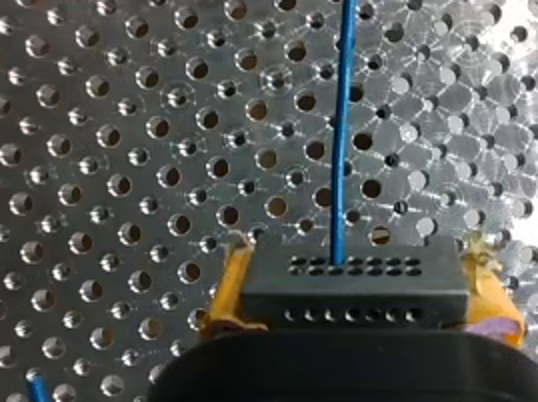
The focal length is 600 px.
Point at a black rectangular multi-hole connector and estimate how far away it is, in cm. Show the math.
Pixel: (397, 285)
Endpoints: (245, 283), (465, 283)
Span in pixels = 465 - 245 = 220 px
Actual span ≈ 4.1 cm
Depth = focal length × actual span / span in pixels = 600 × 4.1 / 220 = 11.2 cm
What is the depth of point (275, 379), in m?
0.077
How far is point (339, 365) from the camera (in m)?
0.079
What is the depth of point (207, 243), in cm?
24.8
